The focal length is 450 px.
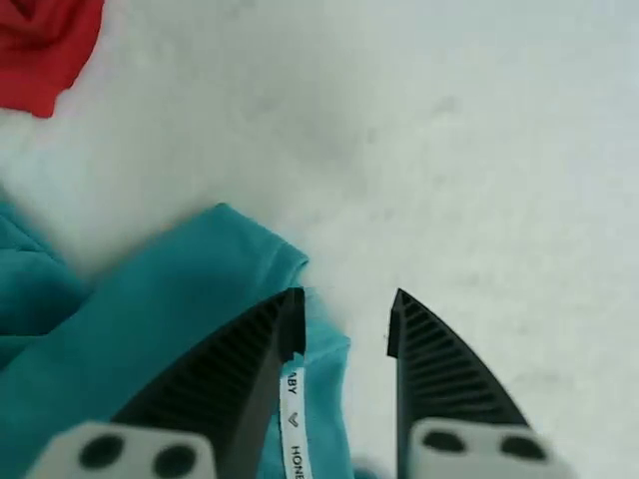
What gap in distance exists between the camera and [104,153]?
173mm

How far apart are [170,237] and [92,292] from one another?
40 mm

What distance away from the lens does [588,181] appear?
165 millimetres

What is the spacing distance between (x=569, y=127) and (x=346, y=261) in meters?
0.094

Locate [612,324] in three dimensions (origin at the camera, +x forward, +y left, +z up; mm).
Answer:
(171, -107, -32)

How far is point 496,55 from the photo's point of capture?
0.532 feet

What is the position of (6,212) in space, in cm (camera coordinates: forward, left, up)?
(17.7, 12.7, 1.1)

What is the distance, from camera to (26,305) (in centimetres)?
17.1

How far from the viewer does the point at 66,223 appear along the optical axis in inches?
6.95

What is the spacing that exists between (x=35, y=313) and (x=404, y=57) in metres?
0.169

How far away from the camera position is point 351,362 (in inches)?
6.93

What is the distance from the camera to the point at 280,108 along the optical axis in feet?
0.550

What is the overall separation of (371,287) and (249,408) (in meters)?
0.090

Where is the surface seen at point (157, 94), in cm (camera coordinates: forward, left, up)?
(16.9, 6.5, 5.5)

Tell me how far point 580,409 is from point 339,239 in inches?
4.50

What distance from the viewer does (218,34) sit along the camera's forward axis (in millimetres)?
166

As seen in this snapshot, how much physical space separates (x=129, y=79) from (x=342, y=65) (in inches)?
3.15

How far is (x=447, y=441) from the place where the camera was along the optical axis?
0.243 ft
